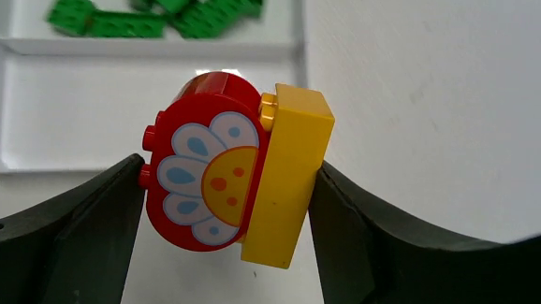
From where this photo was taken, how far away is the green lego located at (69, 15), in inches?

12.4 in

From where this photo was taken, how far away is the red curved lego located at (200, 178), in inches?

4.9 in

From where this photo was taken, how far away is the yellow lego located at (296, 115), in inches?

4.6 in

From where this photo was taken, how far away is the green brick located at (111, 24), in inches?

12.8 in

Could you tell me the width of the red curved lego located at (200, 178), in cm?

4.1 cm

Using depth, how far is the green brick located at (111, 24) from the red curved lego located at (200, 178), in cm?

24.7 cm

